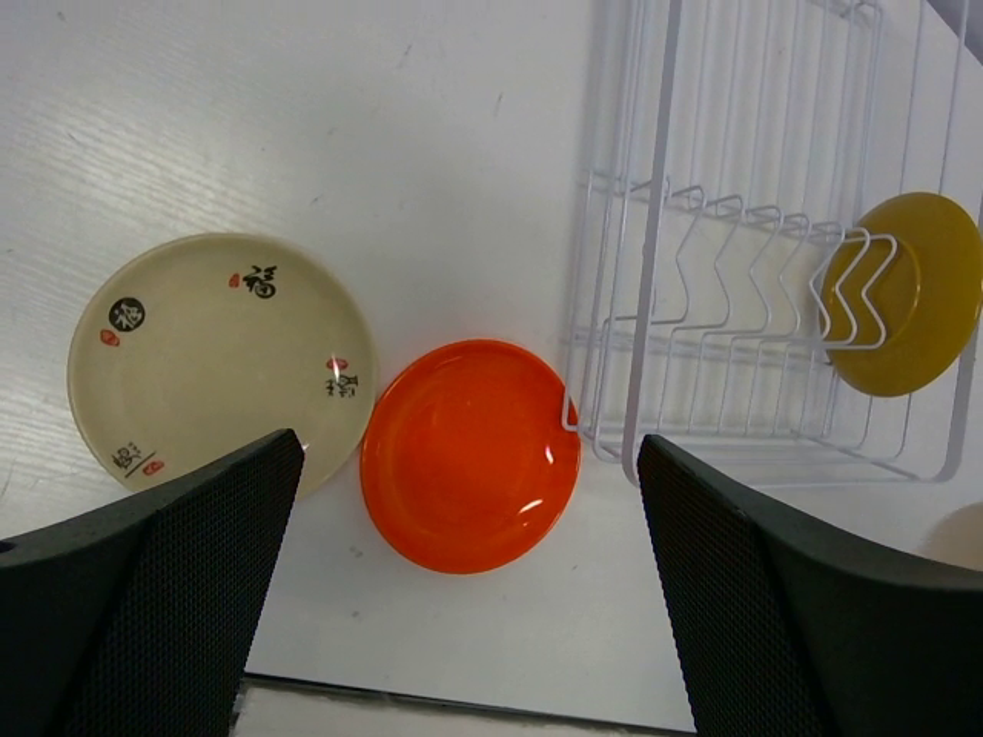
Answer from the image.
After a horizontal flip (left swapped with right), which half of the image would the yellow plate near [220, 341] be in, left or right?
Right

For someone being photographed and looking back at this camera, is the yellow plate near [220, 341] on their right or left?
Right

